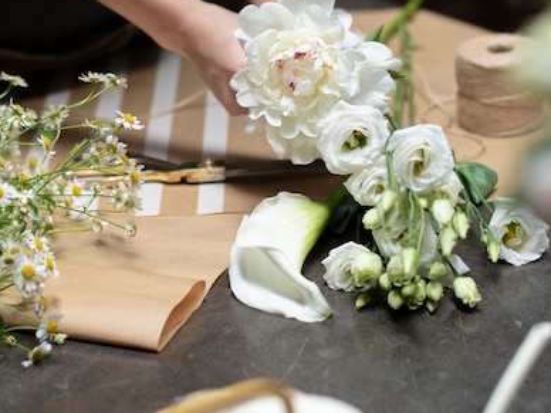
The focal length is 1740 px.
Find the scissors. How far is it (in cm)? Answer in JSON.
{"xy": [209, 169], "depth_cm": 145.7}
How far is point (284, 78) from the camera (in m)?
1.290
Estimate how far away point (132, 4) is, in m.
1.471
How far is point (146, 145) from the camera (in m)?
1.554
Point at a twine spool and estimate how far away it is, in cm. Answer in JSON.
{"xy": [494, 87], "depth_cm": 148.6}
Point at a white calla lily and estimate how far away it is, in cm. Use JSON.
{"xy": [279, 257], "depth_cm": 124.9}
